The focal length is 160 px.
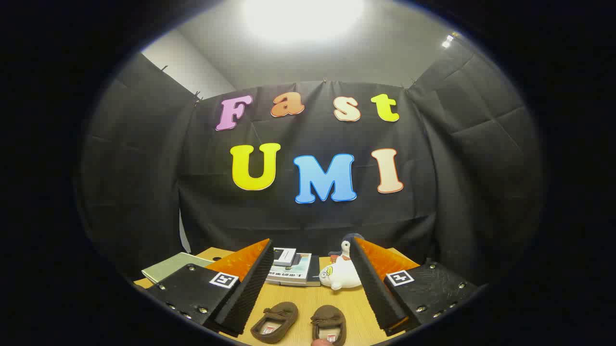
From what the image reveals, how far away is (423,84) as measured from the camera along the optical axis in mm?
702

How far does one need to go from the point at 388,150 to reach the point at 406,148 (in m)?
0.139

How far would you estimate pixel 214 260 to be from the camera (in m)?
0.617

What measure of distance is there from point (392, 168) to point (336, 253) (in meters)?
0.640

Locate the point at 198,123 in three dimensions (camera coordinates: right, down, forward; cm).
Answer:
(-91.5, -50.9, 94.4)

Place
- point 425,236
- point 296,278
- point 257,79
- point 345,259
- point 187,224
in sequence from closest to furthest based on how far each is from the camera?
1. point 296,278
2. point 345,259
3. point 425,236
4. point 187,224
5. point 257,79

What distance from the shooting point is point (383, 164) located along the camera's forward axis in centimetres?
87.2

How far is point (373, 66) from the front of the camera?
178.2 cm

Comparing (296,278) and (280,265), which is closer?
(296,278)

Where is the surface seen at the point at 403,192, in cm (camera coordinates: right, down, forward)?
(54.3, 9.2, 83.6)

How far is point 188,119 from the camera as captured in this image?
89.7cm

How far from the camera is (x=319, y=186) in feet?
2.915

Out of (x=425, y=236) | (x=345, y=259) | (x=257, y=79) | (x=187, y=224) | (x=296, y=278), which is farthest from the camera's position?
(x=257, y=79)

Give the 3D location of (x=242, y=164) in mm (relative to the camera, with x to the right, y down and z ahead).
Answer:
(-439, -105, 919)

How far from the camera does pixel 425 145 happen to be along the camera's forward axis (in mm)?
830

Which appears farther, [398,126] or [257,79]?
[257,79]

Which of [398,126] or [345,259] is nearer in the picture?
[345,259]

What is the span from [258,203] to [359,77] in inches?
105.78

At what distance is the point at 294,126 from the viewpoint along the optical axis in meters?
0.943

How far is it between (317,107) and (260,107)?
15.95 inches

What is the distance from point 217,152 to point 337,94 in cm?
96.9

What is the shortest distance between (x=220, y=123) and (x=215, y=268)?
3.979 ft

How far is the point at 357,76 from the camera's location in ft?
6.725
